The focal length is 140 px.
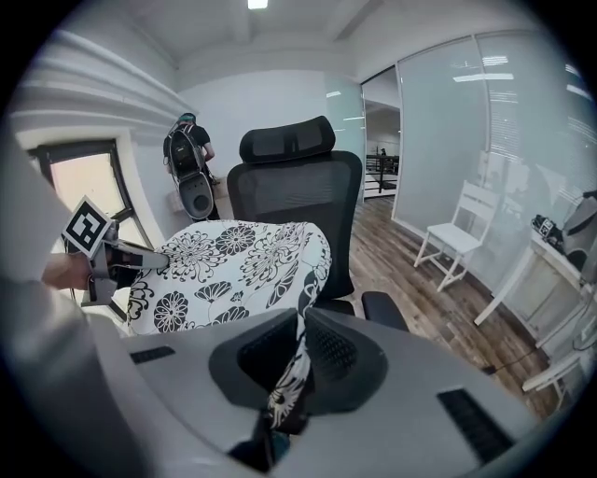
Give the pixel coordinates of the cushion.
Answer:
(225, 272)

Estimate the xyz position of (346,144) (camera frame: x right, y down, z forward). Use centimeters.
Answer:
(70.8, -153.5, 193.6)

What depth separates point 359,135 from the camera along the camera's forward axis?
1894 mm

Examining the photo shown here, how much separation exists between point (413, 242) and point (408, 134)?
1298 millimetres

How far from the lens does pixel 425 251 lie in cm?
123.7

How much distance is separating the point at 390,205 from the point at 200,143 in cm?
296.8

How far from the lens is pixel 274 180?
481mm

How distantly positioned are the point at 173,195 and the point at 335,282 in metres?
1.850

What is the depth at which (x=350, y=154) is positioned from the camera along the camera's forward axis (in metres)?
0.420

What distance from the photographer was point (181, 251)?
0.233 metres

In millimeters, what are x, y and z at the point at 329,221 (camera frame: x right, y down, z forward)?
(94, -64, 472)

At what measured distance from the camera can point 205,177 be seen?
1103mm

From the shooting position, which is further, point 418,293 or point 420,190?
point 420,190

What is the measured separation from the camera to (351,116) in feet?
5.636

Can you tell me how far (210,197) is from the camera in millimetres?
1195

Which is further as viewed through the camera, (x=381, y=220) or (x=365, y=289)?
(x=381, y=220)

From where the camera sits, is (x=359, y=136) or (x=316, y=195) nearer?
(x=316, y=195)

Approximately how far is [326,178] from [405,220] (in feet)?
5.948
